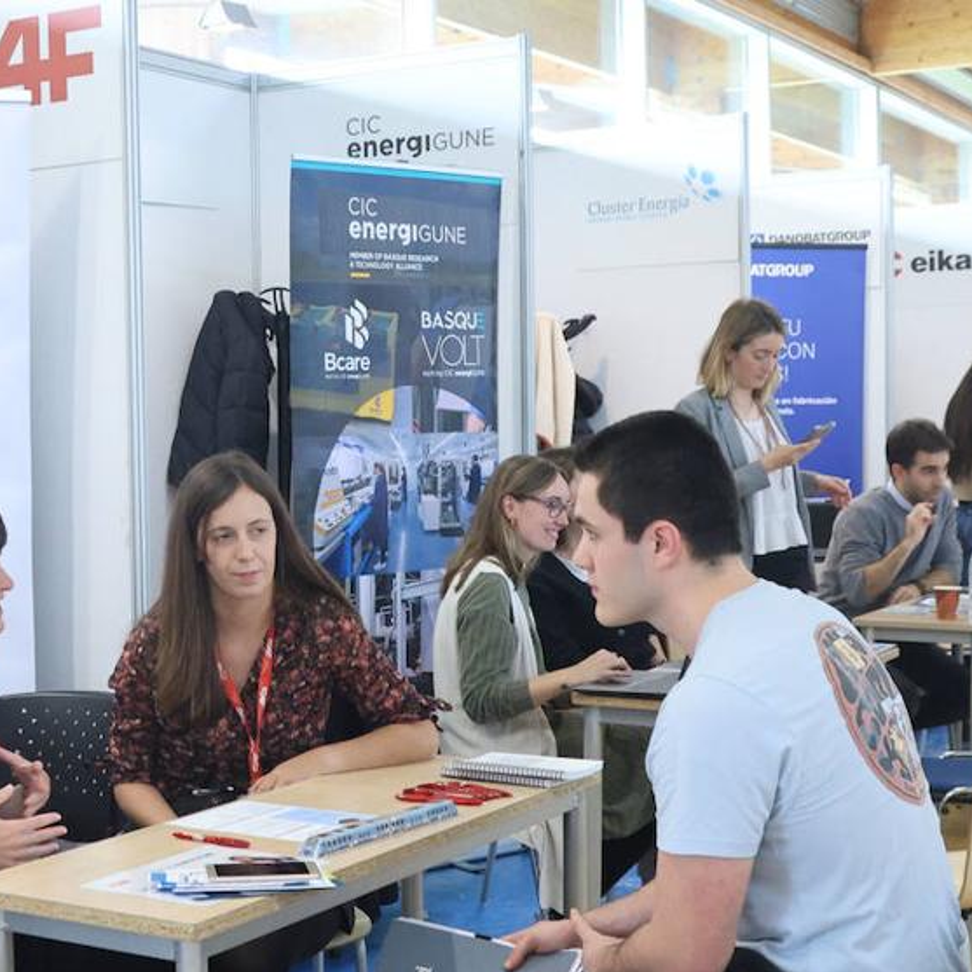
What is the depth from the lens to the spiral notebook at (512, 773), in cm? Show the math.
Edge pixels: (442, 765), (601, 776)
Actual size parallel to the image plane ≈ 24.9 cm
Size in pixels = √((601 - 442)² + (776 - 765)²) = 159 px
Focal length ≈ 1910 px
Distance from the camera = focal length · actual size / size in pixels = 1910 · 24.9 / 159 = 299.1 cm
